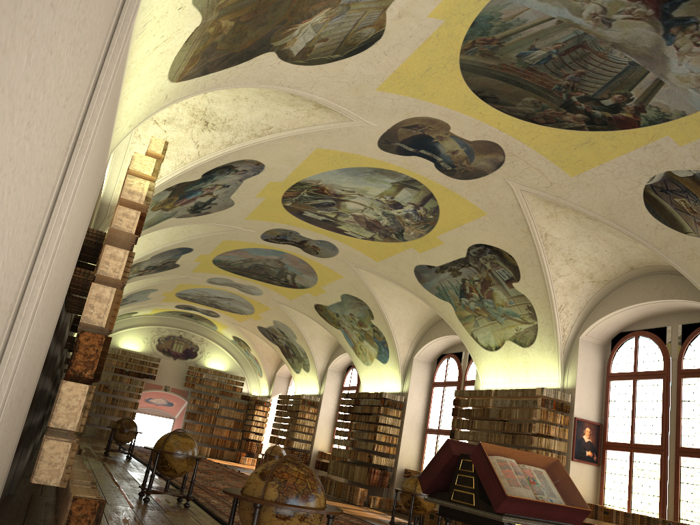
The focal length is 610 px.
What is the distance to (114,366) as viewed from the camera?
34.1 m

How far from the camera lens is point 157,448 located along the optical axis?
1199 centimetres

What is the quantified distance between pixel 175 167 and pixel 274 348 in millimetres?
22116

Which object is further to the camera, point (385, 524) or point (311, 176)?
point (385, 524)

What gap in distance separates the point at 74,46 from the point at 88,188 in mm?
2396

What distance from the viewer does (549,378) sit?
1525 cm

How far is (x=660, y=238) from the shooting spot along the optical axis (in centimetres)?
1131

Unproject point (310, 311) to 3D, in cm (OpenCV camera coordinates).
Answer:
(-163, 153, 2517)

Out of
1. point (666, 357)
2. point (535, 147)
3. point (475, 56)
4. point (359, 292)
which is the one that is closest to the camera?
point (475, 56)

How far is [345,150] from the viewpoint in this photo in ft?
40.1

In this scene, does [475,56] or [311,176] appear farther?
[311,176]

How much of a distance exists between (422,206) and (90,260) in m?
8.13

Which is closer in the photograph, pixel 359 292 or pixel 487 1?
pixel 487 1

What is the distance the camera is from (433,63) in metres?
9.09

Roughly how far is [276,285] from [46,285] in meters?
20.6

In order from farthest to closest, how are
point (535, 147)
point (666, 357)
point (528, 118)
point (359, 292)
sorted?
1. point (359, 292)
2. point (666, 357)
3. point (535, 147)
4. point (528, 118)

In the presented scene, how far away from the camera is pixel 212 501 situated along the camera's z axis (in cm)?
1341

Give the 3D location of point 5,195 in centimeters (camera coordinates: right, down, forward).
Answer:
(-116, -27, 204)

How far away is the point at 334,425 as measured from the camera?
93.3ft

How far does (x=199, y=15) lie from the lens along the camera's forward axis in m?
5.57

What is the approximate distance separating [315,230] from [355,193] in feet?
10.6

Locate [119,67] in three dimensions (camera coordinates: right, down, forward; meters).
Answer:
(-1.55, -1.40, 4.09)

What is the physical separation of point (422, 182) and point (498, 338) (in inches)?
221
